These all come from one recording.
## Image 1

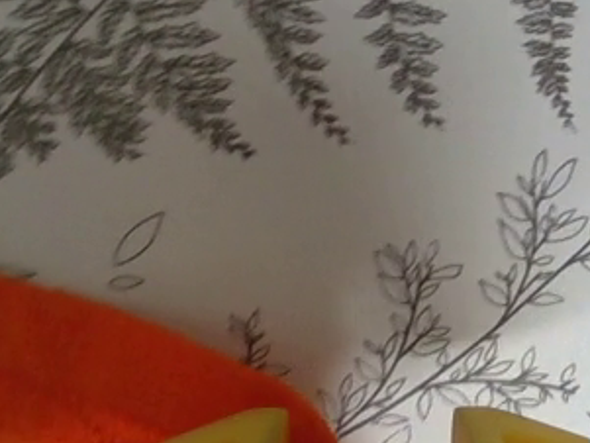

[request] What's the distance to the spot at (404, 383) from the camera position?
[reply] 10.9 centimeters
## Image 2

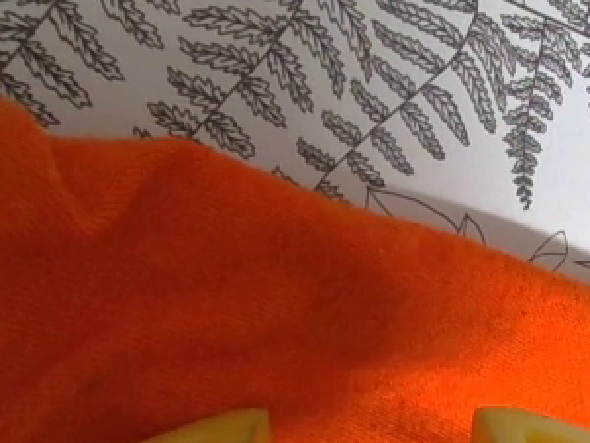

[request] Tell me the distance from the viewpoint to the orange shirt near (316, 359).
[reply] 9.8 centimeters
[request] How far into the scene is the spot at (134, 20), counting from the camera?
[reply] 8.8 centimeters
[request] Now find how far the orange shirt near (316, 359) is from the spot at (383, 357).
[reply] 0.9 centimeters
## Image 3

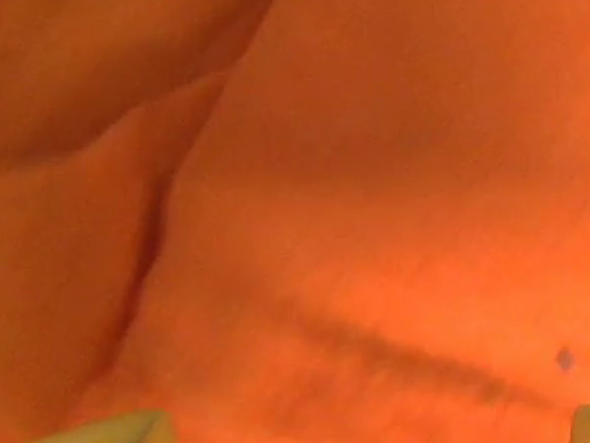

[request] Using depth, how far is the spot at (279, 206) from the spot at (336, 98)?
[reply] 2.0 centimeters
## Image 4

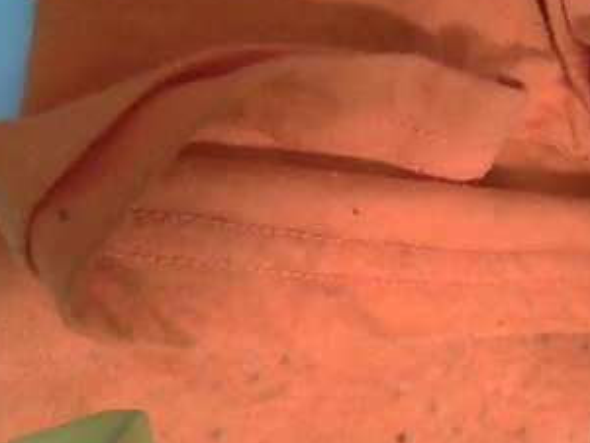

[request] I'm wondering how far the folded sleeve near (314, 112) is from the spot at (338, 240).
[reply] 2.5 centimeters
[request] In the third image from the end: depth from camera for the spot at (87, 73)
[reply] 8.8 centimeters
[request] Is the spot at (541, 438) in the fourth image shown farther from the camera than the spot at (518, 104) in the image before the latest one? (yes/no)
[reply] yes
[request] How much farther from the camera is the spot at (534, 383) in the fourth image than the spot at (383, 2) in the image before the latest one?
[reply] 6.2 centimeters
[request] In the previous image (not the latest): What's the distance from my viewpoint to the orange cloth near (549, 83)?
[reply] 13.1 centimeters
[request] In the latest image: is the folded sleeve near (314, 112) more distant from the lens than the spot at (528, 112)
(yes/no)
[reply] no
